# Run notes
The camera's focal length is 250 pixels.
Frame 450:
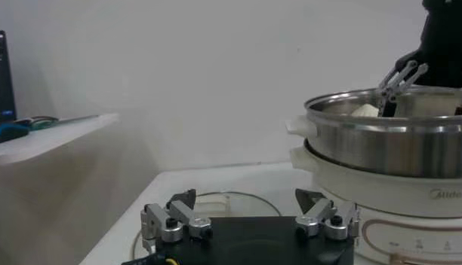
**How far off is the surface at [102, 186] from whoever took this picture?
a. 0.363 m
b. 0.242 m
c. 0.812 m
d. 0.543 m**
c. 0.812 m

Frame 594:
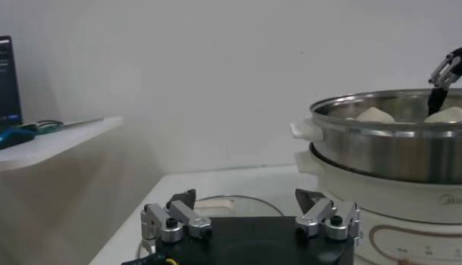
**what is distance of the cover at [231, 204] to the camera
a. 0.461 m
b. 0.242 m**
a. 0.461 m

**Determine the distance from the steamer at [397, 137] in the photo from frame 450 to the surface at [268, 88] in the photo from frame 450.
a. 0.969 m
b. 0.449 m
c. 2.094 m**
b. 0.449 m

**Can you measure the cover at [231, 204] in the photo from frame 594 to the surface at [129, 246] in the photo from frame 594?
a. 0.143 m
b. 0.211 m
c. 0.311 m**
b. 0.211 m

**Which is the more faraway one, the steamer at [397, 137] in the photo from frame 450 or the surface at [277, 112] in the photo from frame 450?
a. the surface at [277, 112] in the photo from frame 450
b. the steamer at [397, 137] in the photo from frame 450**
a. the surface at [277, 112] in the photo from frame 450

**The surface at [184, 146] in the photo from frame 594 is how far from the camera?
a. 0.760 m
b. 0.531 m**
a. 0.760 m

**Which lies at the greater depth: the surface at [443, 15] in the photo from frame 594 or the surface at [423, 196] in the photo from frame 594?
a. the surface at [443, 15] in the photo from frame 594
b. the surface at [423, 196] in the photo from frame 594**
a. the surface at [443, 15] in the photo from frame 594

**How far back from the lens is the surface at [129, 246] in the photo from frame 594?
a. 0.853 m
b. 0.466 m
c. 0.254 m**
b. 0.466 m

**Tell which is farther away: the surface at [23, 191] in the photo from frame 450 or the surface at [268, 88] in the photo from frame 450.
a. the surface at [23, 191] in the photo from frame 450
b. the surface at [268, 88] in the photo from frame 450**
a. the surface at [23, 191] in the photo from frame 450

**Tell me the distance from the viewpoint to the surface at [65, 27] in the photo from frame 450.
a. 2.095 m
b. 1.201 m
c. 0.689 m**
c. 0.689 m

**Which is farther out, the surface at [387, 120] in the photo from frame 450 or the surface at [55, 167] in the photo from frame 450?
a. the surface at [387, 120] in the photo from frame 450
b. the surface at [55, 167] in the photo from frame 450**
b. the surface at [55, 167] in the photo from frame 450

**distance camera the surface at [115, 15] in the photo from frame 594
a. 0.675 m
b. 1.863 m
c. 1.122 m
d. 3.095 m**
a. 0.675 m

